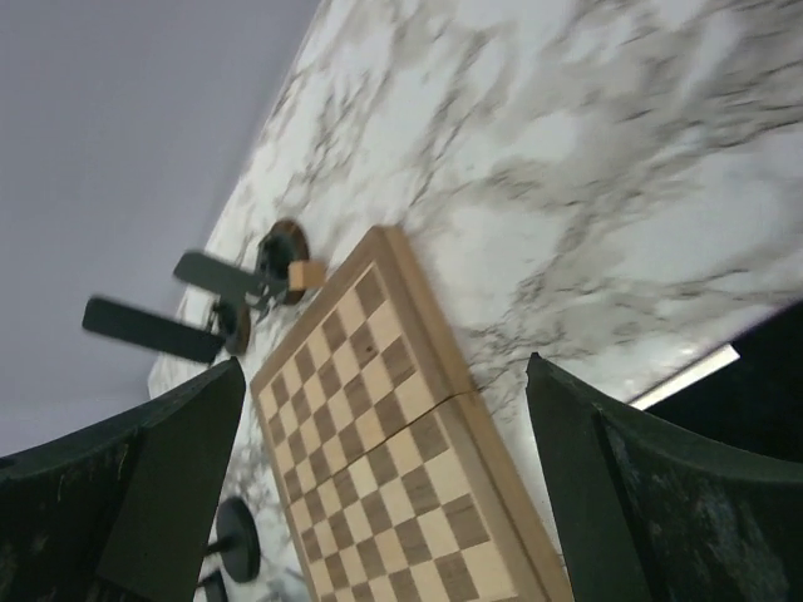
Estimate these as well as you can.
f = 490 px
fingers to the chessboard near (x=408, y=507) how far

246 millimeters

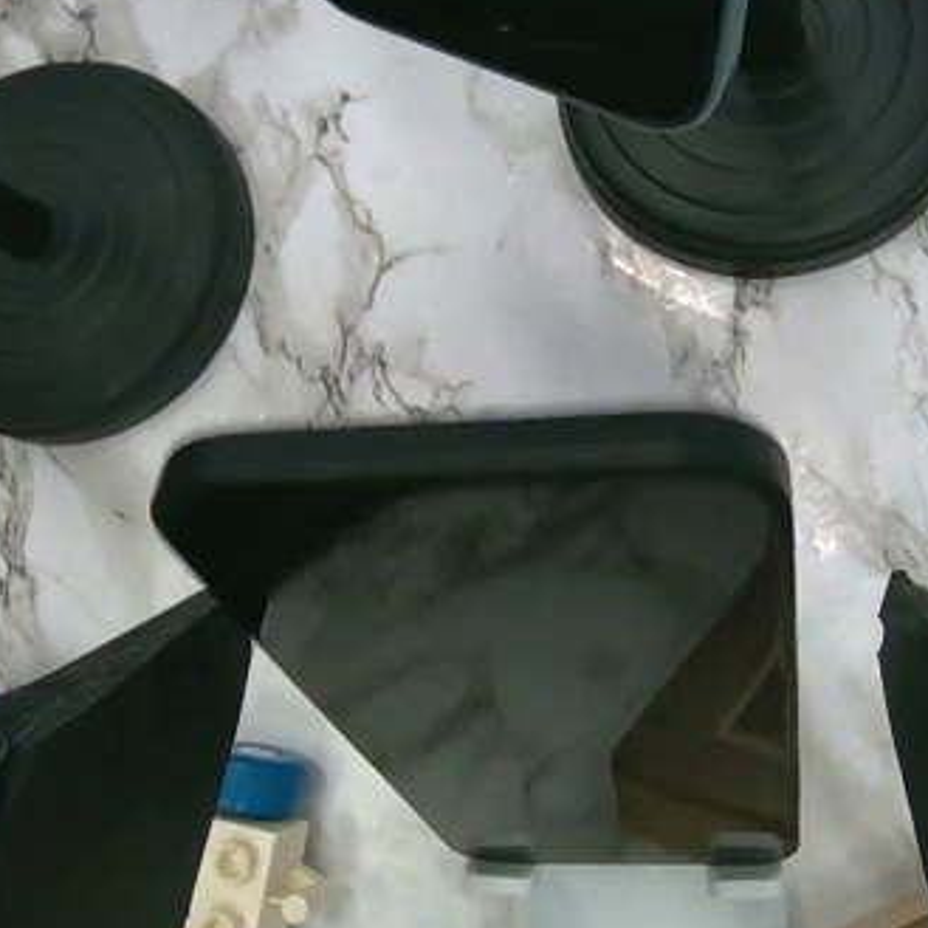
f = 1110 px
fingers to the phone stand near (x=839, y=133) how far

178 millimeters

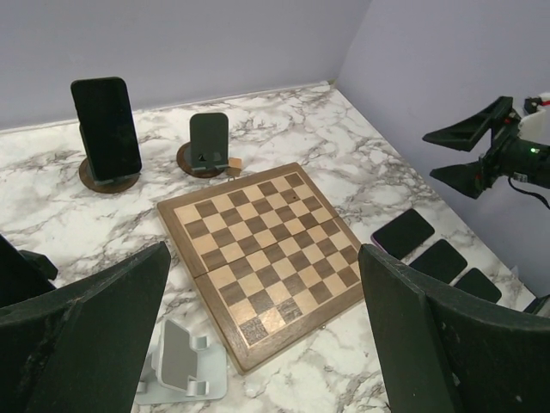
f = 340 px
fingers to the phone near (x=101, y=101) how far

436 millimeters

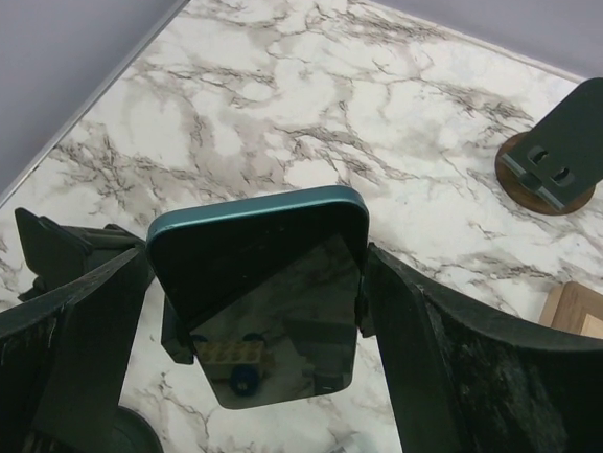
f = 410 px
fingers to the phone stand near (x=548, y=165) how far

333 millimeters

